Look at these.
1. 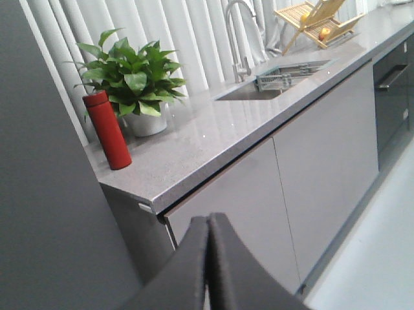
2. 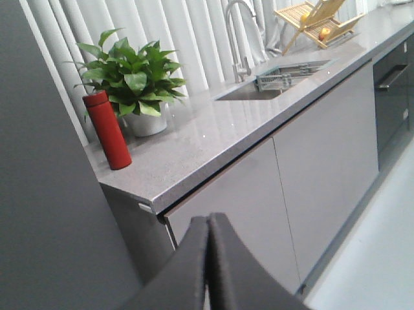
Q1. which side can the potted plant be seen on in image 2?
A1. left

